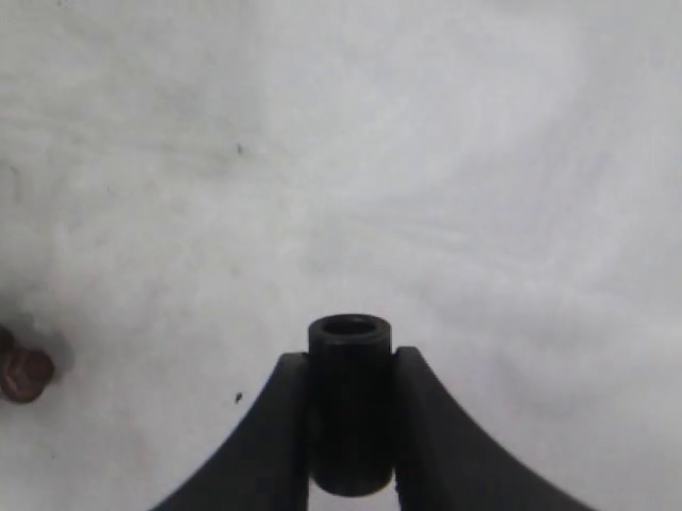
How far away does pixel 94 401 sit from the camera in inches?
7.65

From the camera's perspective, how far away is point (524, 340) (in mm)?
186

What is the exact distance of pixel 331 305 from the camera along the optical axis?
0.613 ft

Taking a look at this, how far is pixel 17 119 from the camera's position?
0.592ft

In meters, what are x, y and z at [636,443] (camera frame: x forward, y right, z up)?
(0.189, 0.104, -0.076)

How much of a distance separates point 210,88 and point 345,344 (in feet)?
0.37

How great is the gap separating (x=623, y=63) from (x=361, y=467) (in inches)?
5.97

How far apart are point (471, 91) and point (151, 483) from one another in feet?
0.60

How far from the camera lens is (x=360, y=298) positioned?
186 mm

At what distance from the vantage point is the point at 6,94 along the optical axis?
0.18 meters

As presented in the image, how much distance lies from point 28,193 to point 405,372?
0.504 feet

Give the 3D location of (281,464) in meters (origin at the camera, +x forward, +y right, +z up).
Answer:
(0.075, -0.009, -0.033)

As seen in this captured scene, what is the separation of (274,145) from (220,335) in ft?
0.23

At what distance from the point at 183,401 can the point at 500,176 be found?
140 millimetres

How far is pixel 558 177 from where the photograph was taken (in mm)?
178

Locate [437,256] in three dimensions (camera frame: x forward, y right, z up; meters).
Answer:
(0.183, 0.032, -0.008)

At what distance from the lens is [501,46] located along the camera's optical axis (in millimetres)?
173

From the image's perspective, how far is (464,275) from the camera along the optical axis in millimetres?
184
